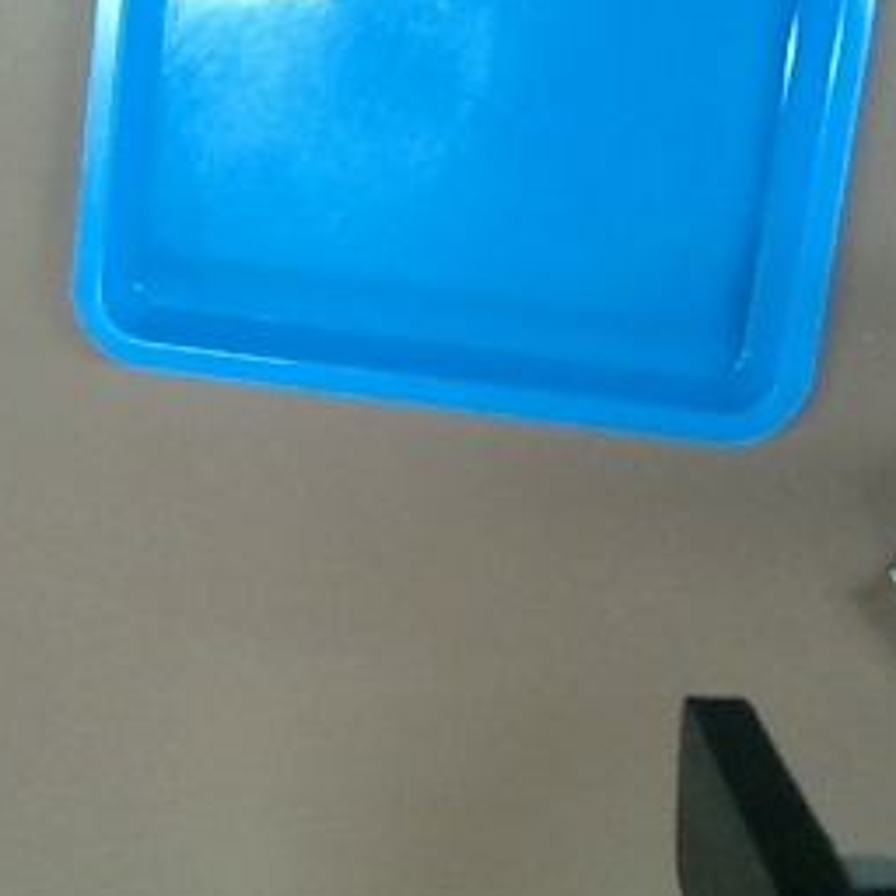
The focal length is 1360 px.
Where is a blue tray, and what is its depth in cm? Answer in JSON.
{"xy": [474, 89], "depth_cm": 62.0}
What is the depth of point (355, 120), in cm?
62.5
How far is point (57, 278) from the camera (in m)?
0.643
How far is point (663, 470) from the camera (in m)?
0.639
